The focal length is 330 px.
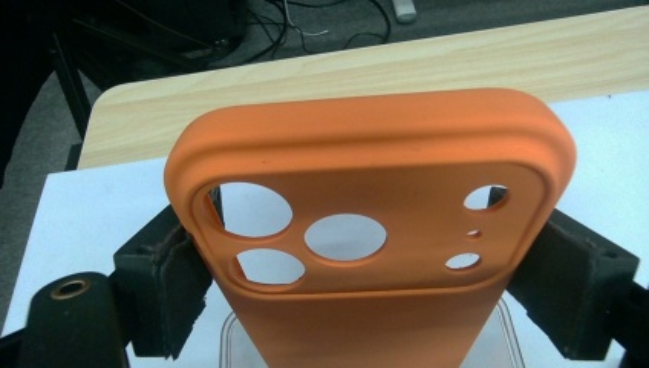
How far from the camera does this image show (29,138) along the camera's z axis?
116.7 cm

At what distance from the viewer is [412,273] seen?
0.073 m

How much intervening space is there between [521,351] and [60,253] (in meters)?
0.284

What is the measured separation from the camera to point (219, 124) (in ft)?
0.181

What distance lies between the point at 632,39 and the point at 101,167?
42.9 centimetres

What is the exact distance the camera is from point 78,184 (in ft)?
0.788

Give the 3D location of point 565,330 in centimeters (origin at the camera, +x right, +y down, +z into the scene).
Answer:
(4.9, 3.0, 6.7)

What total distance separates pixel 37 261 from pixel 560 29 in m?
0.440

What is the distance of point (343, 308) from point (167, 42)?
1308 mm

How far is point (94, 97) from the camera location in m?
1.138

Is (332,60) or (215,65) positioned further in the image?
(215,65)

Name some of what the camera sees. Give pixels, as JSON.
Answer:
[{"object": "orange phone case", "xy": [366, 223]}]

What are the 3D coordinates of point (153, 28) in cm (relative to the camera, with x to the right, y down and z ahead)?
(-56.2, -51.5, 109.4)

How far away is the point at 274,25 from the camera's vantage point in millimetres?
1269

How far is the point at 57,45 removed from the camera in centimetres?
90.4

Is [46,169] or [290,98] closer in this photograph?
[290,98]

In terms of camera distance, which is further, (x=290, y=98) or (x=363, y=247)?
(x=290, y=98)

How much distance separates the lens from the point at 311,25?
1.247 m
